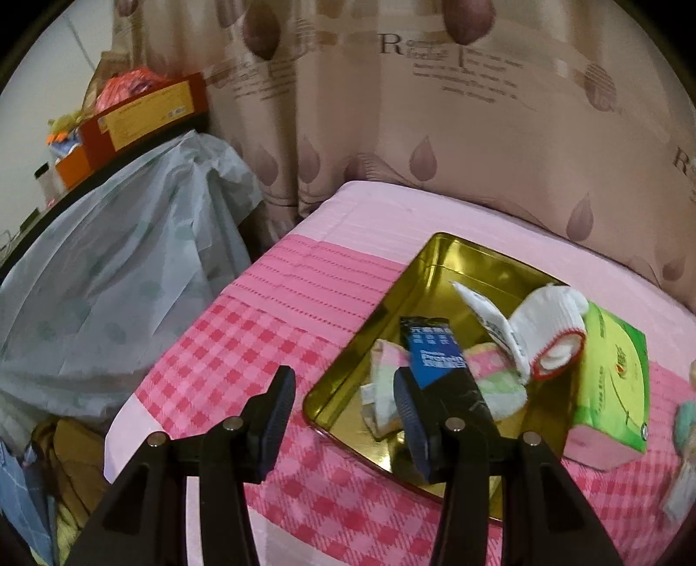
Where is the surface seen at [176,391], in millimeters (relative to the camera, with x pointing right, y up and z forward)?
(-162, -89, 212)

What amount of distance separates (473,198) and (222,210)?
2.065 feet

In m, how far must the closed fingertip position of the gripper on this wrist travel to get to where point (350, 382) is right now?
0.086

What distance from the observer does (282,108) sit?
38.7 centimetres

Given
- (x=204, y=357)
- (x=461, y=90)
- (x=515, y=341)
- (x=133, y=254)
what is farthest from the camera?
(x=133, y=254)

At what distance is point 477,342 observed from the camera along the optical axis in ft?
0.758

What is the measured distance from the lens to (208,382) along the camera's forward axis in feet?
0.718

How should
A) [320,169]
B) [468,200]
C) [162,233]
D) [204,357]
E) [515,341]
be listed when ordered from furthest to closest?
1. [162,233]
2. [320,169]
3. [468,200]
4. [204,357]
5. [515,341]

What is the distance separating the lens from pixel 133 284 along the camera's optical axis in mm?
500

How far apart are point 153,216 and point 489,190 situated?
27.67 inches

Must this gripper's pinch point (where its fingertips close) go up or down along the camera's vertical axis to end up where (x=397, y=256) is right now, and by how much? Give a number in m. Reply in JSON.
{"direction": "up", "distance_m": 0.088}

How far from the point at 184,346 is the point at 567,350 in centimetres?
36.0

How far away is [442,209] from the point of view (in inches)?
15.55

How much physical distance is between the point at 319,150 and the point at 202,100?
17.14 inches

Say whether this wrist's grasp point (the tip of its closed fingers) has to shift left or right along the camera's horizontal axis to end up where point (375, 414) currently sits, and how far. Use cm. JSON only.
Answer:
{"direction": "right", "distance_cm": 2.1}

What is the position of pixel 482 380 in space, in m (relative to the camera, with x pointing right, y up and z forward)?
(0.100, -0.058, 0.167)

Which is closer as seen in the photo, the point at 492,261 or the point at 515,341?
the point at 515,341

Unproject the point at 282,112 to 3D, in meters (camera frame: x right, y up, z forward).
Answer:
(-0.110, 0.340, 0.392)

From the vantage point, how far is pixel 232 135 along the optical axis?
56.9 cm

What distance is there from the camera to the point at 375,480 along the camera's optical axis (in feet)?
0.522

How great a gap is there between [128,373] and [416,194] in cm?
77.0

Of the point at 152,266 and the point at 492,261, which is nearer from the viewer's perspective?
the point at 492,261

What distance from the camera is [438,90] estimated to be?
29.8cm

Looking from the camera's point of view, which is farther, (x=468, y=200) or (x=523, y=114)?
(x=468, y=200)

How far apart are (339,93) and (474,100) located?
0.223 metres

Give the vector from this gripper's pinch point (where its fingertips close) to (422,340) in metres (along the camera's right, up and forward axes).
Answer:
(0.060, 0.004, 0.066)

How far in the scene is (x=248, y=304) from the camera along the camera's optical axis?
0.284 meters
